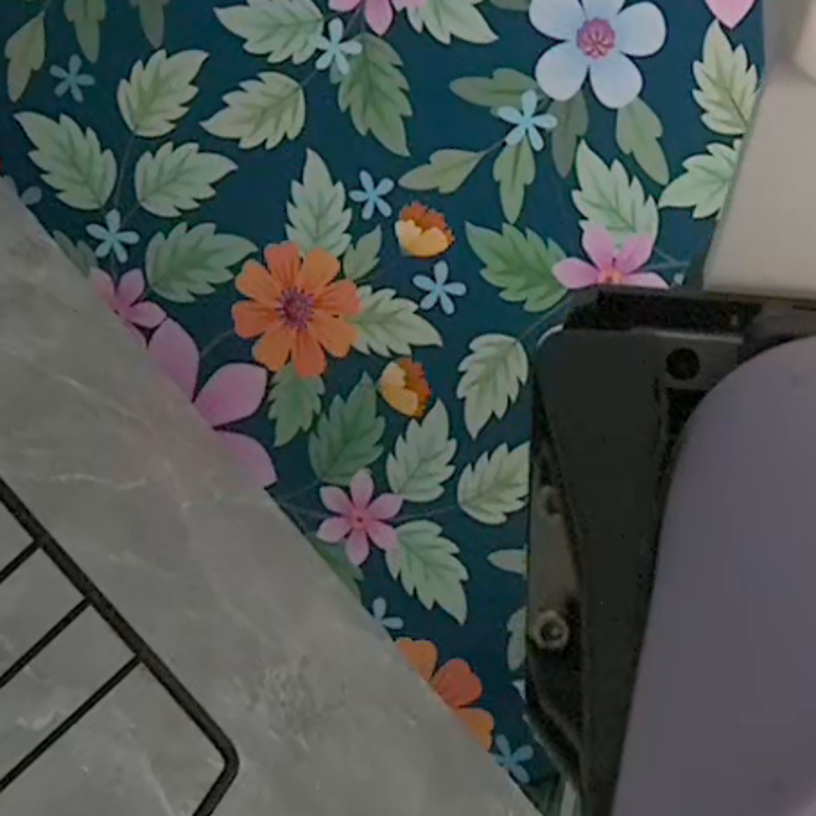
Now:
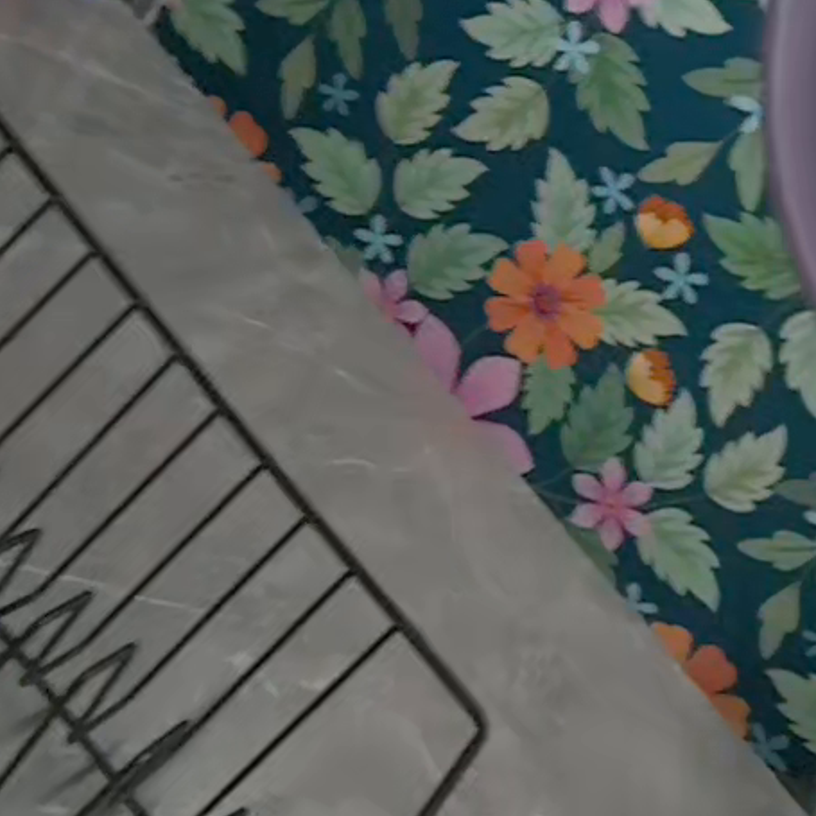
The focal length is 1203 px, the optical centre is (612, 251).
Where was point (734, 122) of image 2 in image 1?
[499, 133]
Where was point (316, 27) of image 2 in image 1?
[49, 4]
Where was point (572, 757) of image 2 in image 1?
[317, 784]
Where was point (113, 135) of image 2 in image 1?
out of view
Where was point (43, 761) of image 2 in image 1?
out of view
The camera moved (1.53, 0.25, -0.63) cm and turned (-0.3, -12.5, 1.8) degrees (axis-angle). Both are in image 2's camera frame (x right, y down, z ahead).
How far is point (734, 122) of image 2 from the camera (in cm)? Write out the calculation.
In image 1: (499, 133)
Lens distortion: small, but non-square pixels can throw off triangulation
Estimated depth ≈ 79.6 cm
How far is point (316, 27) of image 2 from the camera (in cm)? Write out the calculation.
In image 1: (49, 4)
Lens distortion: small, but non-square pixels can throw off triangulation
Estimated depth ≈ 87.0 cm
